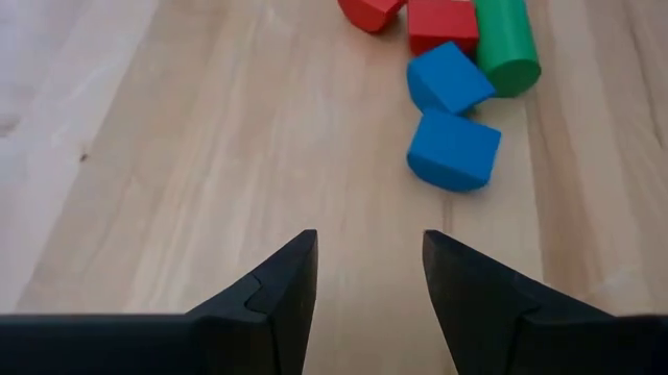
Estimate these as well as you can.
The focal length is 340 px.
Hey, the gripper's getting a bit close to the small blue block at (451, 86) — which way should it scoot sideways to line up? Right.
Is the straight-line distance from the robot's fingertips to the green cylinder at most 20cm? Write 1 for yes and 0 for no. 1
